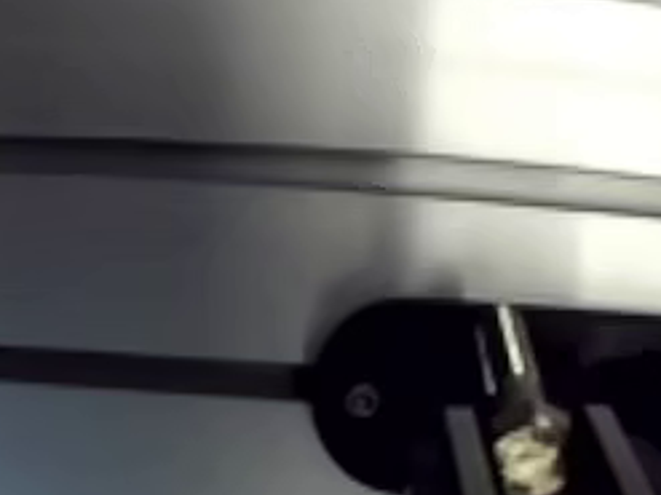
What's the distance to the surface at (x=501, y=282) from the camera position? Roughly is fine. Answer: 9 in
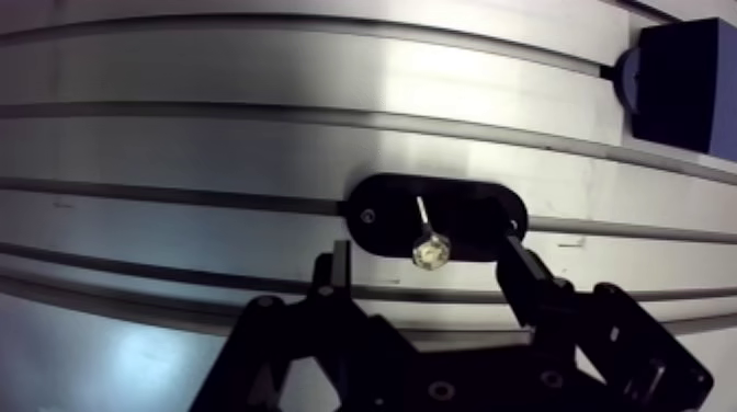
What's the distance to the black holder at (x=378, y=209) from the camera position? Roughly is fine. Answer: 9 in
